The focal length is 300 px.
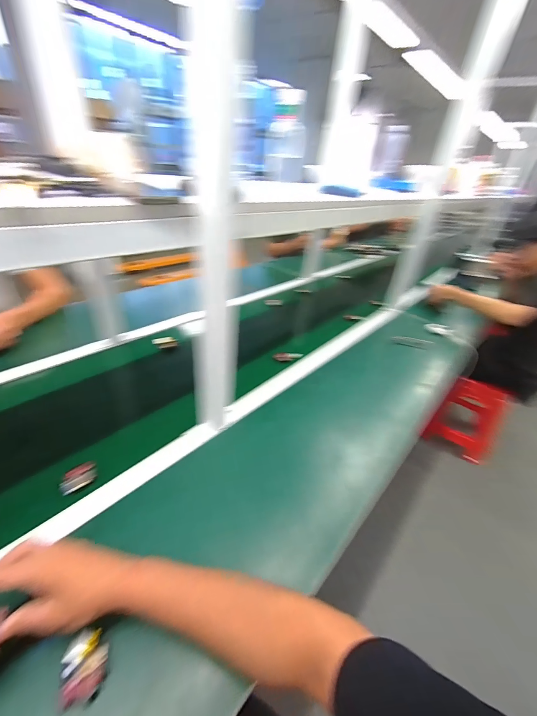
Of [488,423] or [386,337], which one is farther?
[488,423]

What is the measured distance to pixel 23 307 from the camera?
818 millimetres

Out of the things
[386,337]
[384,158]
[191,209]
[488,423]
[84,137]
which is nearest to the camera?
[191,209]

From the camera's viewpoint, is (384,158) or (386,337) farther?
(384,158)

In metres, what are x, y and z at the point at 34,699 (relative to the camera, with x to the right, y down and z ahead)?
(-0.230, 0.337, 0.293)

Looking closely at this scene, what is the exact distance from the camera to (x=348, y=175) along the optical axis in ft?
4.07

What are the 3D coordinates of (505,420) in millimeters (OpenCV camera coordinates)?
(1079, 285, 1354)

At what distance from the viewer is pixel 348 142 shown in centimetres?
121.9

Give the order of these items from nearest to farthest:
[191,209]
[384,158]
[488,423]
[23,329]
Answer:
[191,209] < [23,329] < [384,158] < [488,423]

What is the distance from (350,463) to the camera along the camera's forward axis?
685mm

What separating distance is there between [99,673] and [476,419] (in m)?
1.70

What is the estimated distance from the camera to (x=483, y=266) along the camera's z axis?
4.243 ft

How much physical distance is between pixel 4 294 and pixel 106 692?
1085 mm

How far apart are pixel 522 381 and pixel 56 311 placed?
1639 millimetres

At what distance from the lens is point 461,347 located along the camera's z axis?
942 millimetres

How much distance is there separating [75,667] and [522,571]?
113.7 cm

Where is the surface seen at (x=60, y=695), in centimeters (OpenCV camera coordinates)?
(-20.8, 33.7, 29.7)

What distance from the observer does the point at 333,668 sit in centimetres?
28.2

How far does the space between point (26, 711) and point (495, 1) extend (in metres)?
1.56

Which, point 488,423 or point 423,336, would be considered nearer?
point 423,336

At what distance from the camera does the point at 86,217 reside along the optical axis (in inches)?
12.68

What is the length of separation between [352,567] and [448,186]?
185.6cm

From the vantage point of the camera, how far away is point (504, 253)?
4.109 ft
